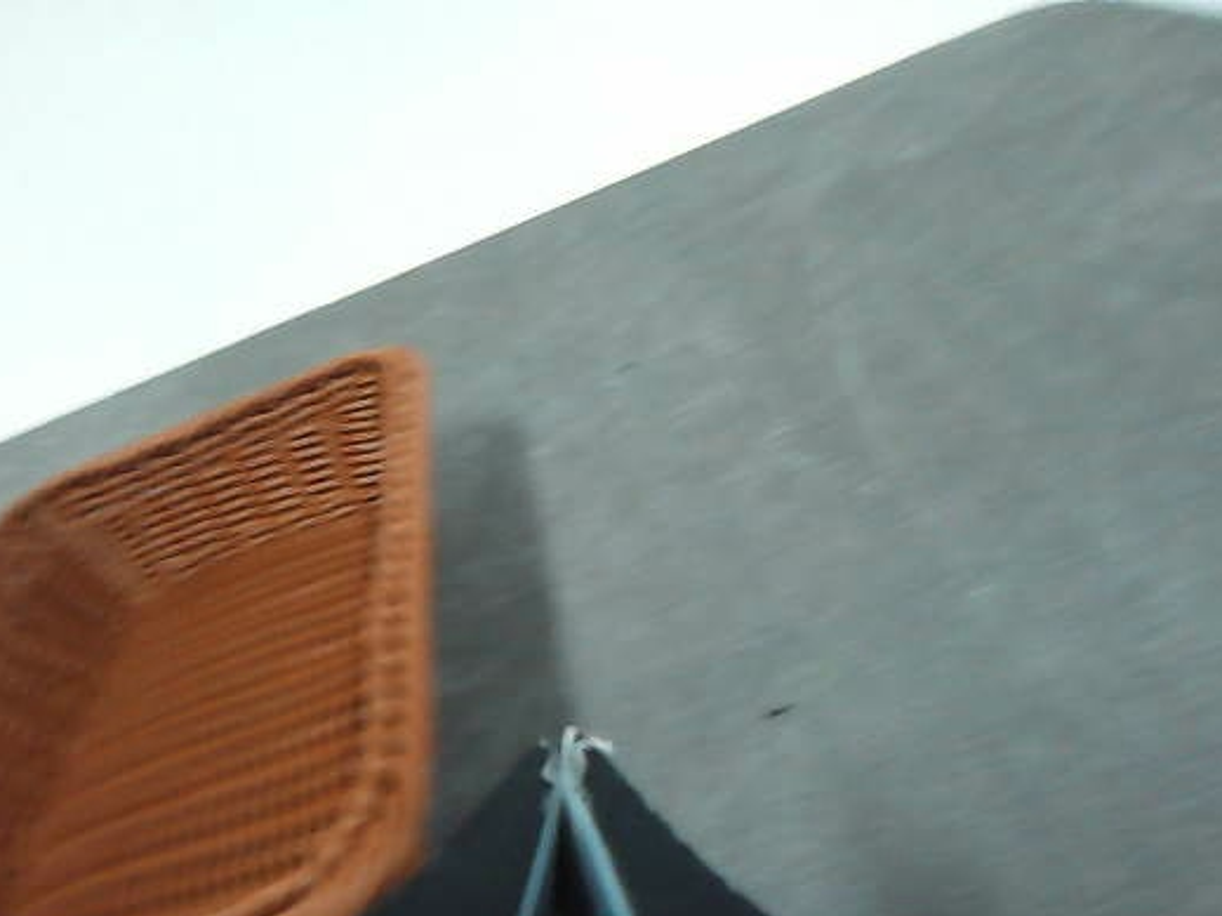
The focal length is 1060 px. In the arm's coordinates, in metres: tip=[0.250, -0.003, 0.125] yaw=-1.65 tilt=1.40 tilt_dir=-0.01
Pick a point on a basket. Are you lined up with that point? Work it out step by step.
Basket: pixel (158, 684)
Spot straight below the gripper: below the picture
Error right in the picture ≈ -0.192 m
Error up in the picture ≈ 0.204 m
Picture right, in the arm's axes = (cos(yaw), sin(yaw)) = (cos(-1.65), sin(-1.65)) = (-0.079, -0.997)
Picture up, in the arm's axes = (-sin(yaw), cos(yaw)) = (0.997, -0.079)
Move = error right · picture right + error up · picture up = -0.192 · (-0.079, -0.997) + 0.204 · (0.997, -0.079) = (0.219, 0.175) m
Goal = tip + move = (0.250, -0.003) + (0.219, 0.175) = (0.469, 0.172) m
Distance to move = √(0.219² + 0.175²) = 0.280 m
Lined up (within 0.02 m)? 0.280 ≥ 0.02, so no
